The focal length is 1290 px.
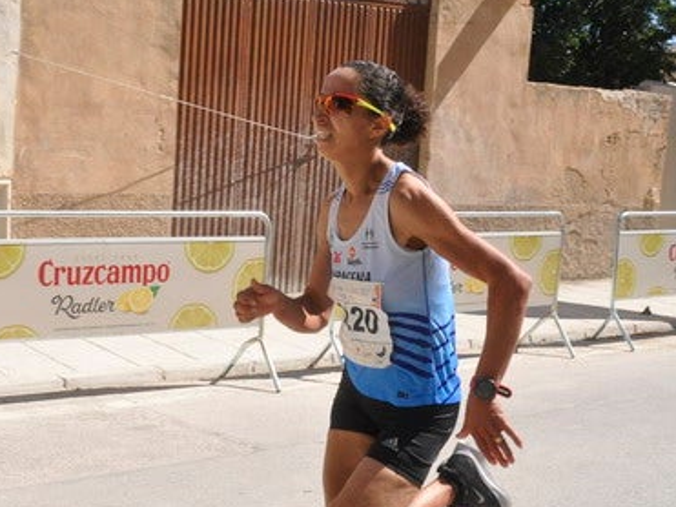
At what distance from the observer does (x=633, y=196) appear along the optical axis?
654 inches

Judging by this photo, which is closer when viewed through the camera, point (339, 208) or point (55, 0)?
point (339, 208)

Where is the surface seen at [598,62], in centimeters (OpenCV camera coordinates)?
(426, -313, 2210)

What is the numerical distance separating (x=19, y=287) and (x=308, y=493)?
2.77 metres

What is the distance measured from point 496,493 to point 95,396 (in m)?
5.23

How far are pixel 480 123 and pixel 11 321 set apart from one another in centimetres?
781

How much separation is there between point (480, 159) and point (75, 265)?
7301 mm

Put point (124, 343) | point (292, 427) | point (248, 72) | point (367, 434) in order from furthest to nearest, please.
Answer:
point (248, 72), point (124, 343), point (292, 427), point (367, 434)

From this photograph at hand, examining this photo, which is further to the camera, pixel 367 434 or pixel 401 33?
pixel 401 33

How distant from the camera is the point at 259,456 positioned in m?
7.22

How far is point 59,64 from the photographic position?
11.3 meters

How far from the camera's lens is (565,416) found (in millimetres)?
8741

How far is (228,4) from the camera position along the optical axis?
1254cm

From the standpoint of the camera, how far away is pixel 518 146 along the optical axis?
50.0ft

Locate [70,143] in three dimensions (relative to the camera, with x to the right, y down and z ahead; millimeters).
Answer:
(-2387, -989, 11418)

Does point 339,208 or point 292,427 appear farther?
point 292,427

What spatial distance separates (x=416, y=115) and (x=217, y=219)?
8679mm

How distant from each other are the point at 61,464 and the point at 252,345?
349cm

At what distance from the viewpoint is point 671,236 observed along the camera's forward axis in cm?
1220

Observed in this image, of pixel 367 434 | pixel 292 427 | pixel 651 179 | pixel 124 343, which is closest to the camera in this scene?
pixel 367 434

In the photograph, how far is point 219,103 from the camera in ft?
41.3

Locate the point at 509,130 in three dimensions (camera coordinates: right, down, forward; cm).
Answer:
(193, -140, 1512)

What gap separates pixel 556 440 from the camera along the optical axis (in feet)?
26.2
